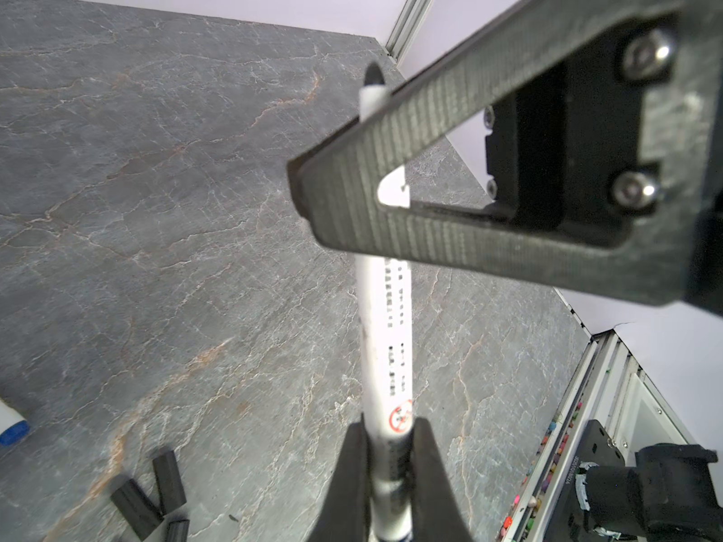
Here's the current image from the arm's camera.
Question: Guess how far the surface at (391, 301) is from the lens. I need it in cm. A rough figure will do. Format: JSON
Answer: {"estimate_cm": 8}

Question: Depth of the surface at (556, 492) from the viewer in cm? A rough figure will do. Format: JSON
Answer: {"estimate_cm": 35}

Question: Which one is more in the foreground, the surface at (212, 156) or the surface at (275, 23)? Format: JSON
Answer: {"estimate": "surface at (212, 156)"}

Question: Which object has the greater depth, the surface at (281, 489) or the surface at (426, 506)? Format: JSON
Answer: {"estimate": "surface at (281, 489)"}

